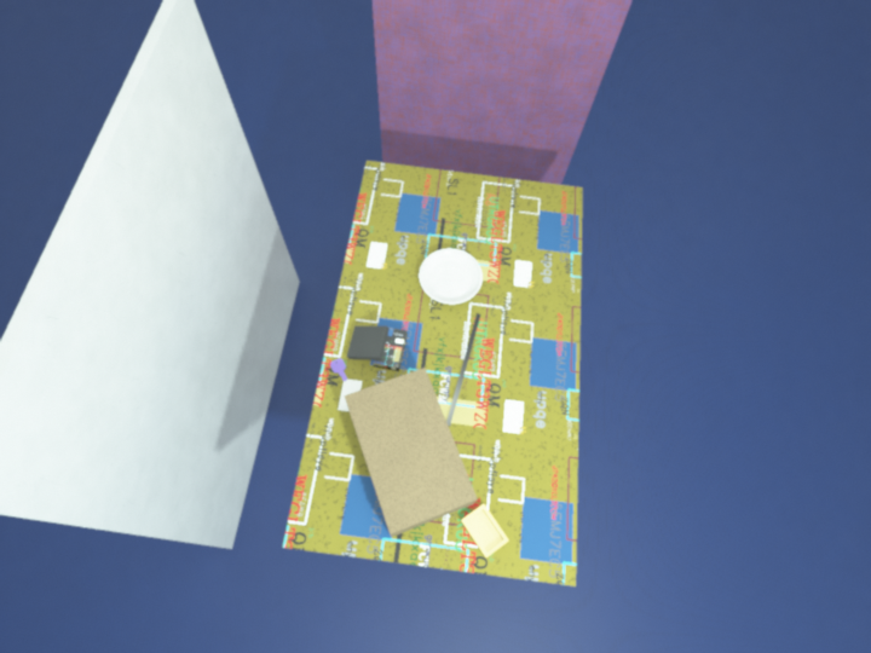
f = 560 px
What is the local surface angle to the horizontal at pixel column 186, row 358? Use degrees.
90 deg
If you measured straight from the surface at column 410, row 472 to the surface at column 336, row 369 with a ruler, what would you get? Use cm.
26.2 cm
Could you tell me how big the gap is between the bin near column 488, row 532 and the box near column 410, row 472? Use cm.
1.1 cm
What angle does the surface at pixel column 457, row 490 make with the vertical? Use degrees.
90 deg
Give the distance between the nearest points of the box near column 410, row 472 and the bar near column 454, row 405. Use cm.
0.7 cm
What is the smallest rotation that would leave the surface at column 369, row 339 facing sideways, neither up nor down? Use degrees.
65 deg
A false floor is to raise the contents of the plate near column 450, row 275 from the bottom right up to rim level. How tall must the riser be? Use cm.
1.3 cm
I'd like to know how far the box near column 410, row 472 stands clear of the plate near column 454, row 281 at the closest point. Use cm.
16.4 cm
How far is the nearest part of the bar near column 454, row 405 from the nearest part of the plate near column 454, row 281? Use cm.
3.3 cm
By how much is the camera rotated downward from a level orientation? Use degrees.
66 deg
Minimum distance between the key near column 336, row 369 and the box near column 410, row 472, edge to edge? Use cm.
5.0 cm
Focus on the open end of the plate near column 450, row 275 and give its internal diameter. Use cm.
12.3 cm
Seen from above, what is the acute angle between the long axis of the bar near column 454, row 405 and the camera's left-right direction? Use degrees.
74 deg
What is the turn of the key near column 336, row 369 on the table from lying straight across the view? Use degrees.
62 deg
